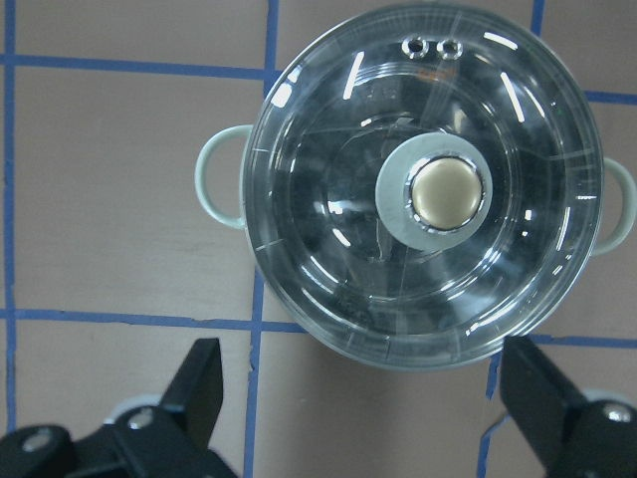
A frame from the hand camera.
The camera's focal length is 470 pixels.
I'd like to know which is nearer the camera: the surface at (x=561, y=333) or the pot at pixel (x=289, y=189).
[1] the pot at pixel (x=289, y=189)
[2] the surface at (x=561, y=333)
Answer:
1
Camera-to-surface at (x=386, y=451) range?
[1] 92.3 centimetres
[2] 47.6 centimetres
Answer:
2
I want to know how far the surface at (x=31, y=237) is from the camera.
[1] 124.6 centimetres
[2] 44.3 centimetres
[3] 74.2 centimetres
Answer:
2
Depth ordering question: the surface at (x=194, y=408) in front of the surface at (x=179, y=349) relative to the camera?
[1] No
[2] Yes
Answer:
2
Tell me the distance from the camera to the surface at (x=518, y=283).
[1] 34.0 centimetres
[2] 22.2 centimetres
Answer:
1
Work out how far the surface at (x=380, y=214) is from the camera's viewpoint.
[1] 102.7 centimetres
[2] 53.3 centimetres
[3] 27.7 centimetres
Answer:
3
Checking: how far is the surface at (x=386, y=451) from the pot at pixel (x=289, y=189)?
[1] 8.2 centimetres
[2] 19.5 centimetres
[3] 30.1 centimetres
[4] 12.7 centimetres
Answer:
3
